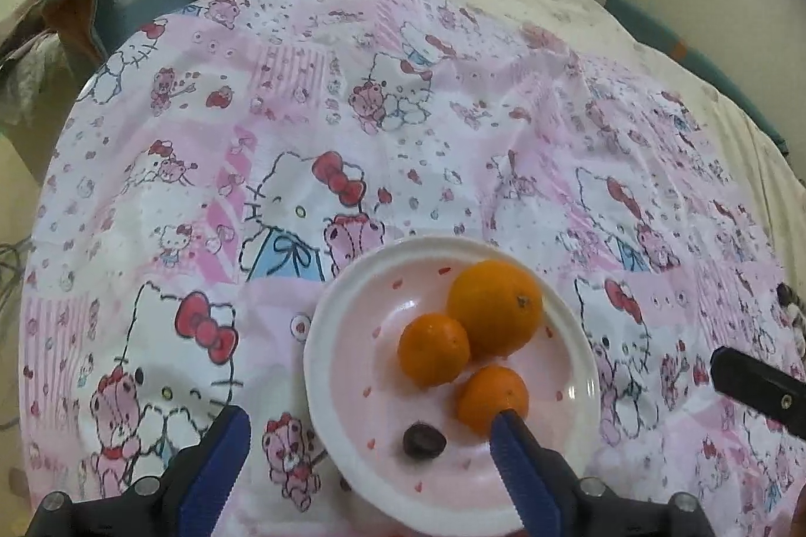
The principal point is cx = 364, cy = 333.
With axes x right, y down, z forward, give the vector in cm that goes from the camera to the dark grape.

(3.1, 6.9, 19.2)

